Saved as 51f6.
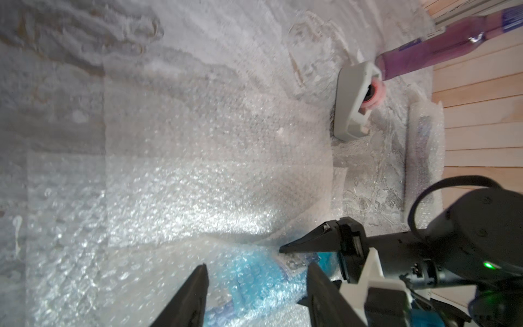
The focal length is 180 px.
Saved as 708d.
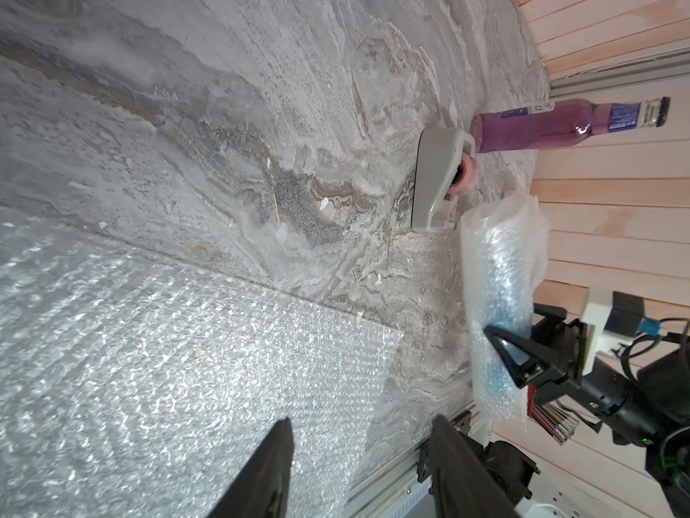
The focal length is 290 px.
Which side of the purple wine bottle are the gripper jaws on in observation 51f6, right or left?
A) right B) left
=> B) left
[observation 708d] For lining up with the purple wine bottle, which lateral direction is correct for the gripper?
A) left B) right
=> B) right
